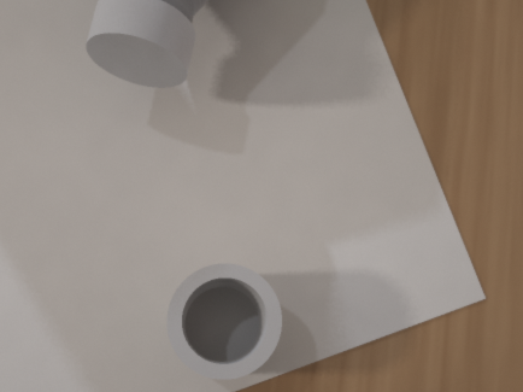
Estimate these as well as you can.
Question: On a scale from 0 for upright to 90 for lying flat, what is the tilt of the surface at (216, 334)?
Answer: ~90 degrees

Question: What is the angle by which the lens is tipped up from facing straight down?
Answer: ~16 degrees

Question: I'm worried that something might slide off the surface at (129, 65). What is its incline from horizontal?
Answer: ~90 degrees

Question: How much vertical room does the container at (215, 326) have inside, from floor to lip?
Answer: ~1.0 inches

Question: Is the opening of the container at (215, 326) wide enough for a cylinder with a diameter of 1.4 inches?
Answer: No

